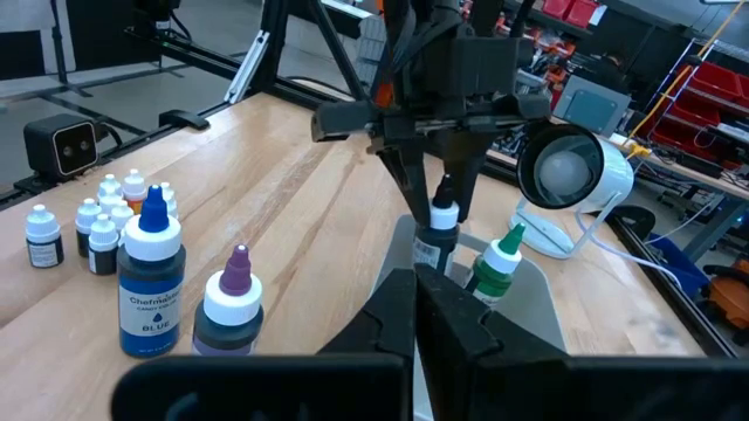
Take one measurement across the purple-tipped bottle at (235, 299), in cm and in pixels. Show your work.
Actual size ≈ 2.7 cm
Edge pixels: (204, 299), (261, 299)
Apparent size = 261 − 204 = 57 px
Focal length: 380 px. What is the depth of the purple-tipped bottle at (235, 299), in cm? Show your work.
Distance = focal length × actual size / apparent size = 380 × 2.7 / 57 = 18.0 cm
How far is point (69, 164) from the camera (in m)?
0.346
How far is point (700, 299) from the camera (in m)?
2.307
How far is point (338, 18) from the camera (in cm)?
307.2
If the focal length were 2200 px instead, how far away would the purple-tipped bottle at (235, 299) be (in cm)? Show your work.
Distance = focal length × actual size / apparent size = 2200 × 2.7 / 57 = 104.2 cm
